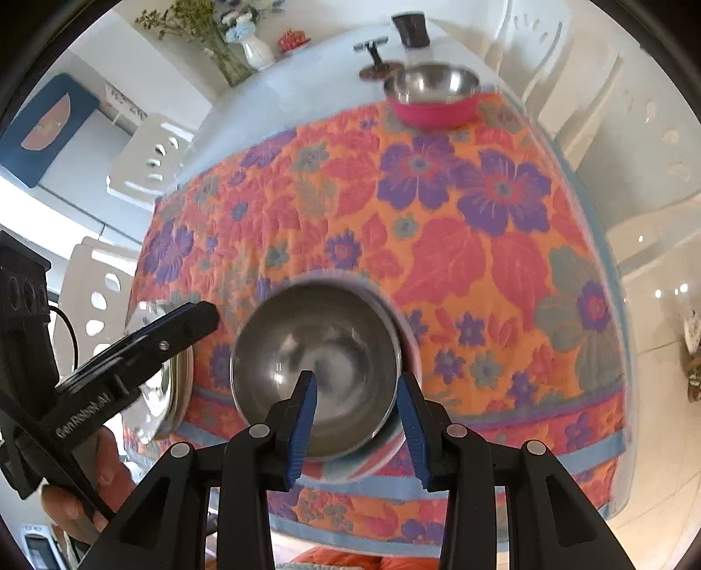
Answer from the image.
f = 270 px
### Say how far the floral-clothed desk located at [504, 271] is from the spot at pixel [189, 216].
0.492 m.

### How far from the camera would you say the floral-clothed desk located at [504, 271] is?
0.205 m.

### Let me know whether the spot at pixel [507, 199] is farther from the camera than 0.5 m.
No.

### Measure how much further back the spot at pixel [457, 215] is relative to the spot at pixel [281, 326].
0.041 m.

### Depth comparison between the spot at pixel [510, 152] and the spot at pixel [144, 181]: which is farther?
The spot at pixel [144, 181].

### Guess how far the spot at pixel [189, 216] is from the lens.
0.404 m.

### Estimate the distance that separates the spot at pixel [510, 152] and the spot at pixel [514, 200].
0.074 m.

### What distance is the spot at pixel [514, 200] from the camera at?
0.216 m.

